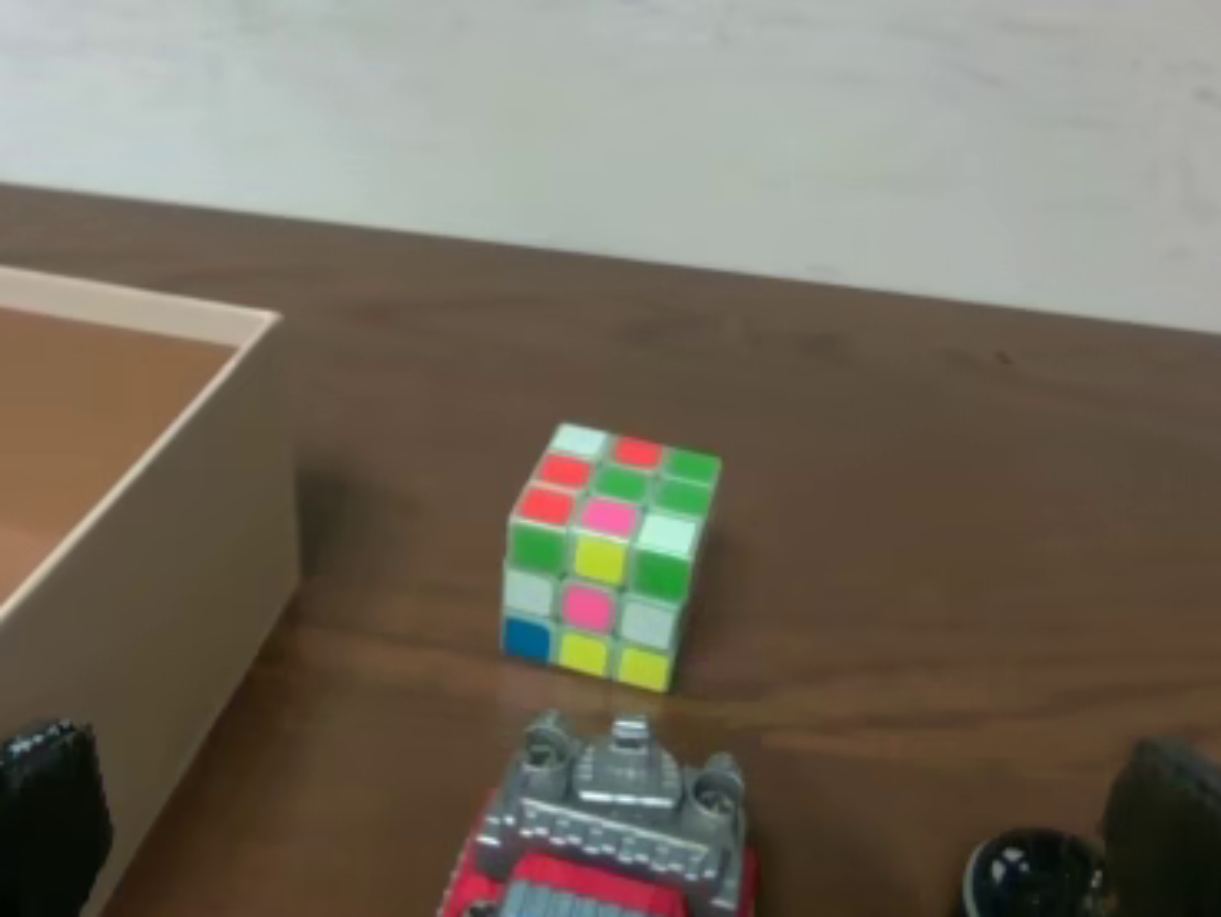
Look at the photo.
Which of the multicoloured cube at (613,511) or the toy survives longer if the picture is cropped downward from its top?
the toy

If someone said the toy is nearer the camera than the multicoloured cube at (613,511), would they be wrong or right?
right

Would the toy need a longer hook than the multicoloured cube at (613,511) to pull it in to the camera?
no

